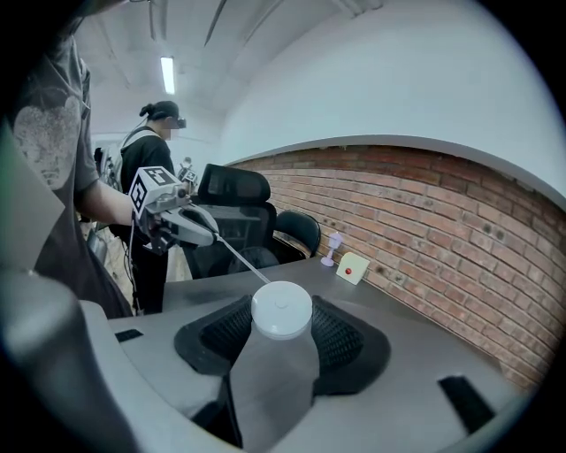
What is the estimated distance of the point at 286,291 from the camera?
10.5 centimetres

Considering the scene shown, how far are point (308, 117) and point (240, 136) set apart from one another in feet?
4.916

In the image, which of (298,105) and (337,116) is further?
(298,105)

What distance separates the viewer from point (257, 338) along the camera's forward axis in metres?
0.262

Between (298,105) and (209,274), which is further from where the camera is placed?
(298,105)

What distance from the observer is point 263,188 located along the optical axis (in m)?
0.676

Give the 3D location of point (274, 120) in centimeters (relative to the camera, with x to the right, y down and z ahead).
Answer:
(-8.0, -98.8, 106.9)

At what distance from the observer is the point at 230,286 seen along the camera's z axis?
0.416 metres

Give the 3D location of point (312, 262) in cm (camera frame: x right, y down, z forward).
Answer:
(16.4, 20.5, 71.5)

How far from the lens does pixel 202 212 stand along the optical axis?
0.254 metres

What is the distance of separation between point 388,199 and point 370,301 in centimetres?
47.3

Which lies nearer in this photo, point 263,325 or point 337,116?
point 263,325

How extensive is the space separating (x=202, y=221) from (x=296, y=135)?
0.907 m

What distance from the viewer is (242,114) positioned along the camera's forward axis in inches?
71.33

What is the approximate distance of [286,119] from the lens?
0.926 m

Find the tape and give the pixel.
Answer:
(240, 257)

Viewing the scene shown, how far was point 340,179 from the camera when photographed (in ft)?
2.459

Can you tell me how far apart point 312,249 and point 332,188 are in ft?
1.348
